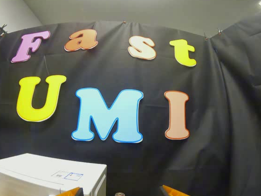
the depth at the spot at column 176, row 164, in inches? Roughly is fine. It's 29in away.
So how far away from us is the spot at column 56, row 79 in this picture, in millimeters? 879mm or so.
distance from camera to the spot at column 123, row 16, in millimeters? The depth is 1232mm.
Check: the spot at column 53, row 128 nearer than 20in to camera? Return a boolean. False
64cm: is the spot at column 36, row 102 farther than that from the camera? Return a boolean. True
